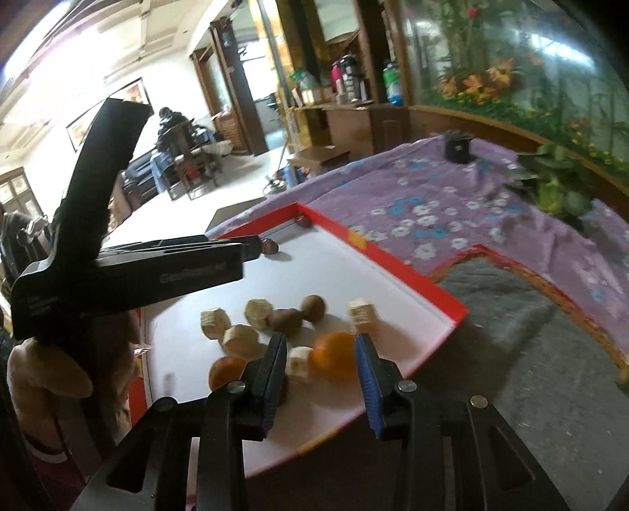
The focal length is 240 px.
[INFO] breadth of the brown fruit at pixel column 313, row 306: 2 centimetres
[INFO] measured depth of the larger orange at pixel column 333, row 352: 15 centimetres
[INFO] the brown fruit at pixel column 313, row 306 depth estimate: 19 centimetres
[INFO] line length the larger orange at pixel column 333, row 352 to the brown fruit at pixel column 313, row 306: 5 centimetres
